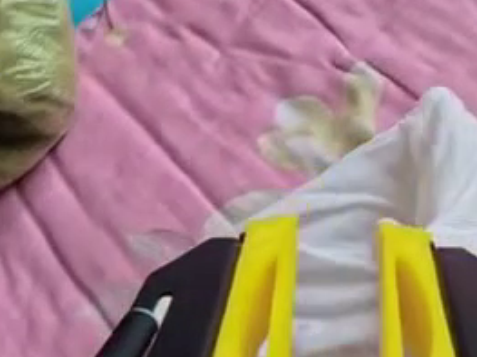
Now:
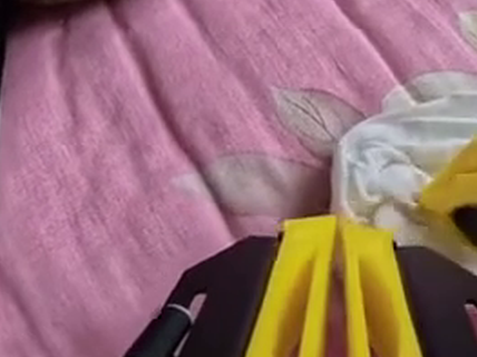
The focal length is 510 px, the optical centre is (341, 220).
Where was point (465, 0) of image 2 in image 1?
[262, 125]
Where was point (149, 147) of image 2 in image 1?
[60, 292]
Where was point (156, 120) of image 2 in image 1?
[61, 271]
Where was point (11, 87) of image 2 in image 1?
out of view
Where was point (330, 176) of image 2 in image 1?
hidden
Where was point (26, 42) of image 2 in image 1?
out of view
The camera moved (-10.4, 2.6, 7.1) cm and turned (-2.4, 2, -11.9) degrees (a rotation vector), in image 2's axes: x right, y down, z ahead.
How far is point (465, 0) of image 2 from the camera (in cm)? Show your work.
In image 1: (262, 125)
Lens distortion: too large to triangulate
Estimated depth: about 22.7 cm
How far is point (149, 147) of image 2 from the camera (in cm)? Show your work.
In image 1: (60, 292)
Lens distortion: too large to triangulate
Estimated depth: about 20.4 cm
